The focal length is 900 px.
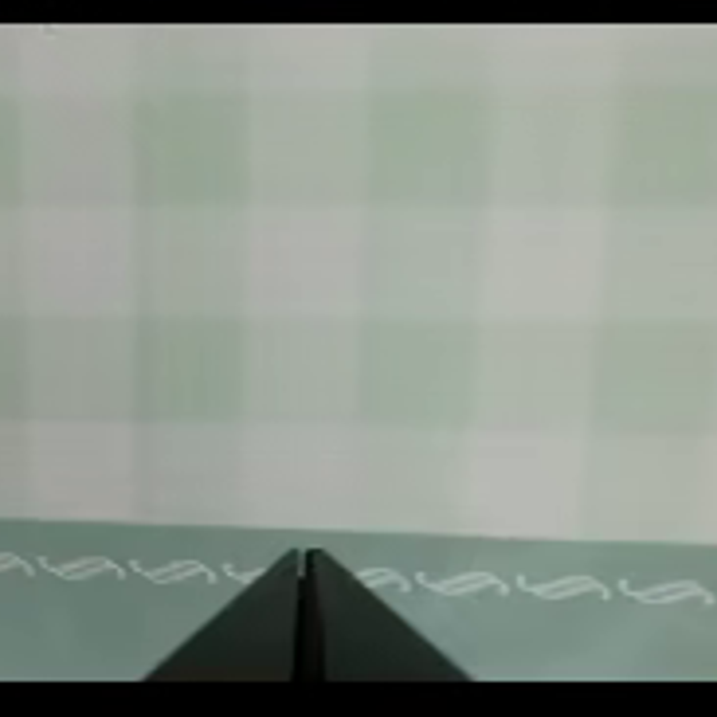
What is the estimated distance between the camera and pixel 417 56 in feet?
1.016

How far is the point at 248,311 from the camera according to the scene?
0.322 m

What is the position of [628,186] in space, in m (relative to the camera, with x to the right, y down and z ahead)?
(0.090, -0.057, 0.311)

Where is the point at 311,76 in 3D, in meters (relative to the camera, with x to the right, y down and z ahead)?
(-0.016, -0.096, 0.312)

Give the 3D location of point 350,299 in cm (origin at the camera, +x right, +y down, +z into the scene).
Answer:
(-0.3, -2.1, 32.0)

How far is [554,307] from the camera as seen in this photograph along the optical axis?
0.317 metres

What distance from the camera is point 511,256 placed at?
1.034 ft

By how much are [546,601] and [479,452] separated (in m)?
0.061

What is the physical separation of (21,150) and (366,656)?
25.1 centimetres

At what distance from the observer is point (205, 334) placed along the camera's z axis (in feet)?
1.062

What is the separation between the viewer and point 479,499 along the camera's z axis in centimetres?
32.6

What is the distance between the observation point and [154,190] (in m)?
0.319

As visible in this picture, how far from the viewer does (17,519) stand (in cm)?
33.7

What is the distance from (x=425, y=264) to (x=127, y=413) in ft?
0.400

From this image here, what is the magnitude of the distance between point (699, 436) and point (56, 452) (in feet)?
0.763

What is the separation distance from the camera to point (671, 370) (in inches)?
12.52

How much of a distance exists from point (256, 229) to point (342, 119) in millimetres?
48

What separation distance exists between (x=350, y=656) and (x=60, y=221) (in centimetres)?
23.4
